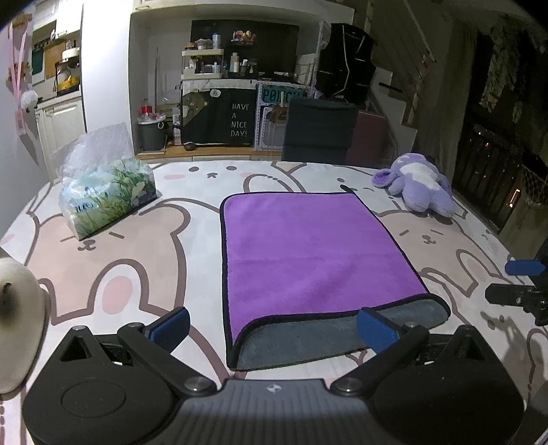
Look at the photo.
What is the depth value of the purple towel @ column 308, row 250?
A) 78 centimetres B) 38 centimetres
B

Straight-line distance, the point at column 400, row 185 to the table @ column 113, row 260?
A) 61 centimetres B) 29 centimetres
A

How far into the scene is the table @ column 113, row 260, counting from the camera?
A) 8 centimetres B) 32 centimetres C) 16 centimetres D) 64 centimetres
B

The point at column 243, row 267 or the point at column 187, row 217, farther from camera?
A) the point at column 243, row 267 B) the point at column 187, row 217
B

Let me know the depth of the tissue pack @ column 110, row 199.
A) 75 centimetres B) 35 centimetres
B

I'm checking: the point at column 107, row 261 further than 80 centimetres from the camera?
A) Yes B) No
B

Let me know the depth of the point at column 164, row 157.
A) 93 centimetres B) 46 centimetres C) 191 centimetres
C

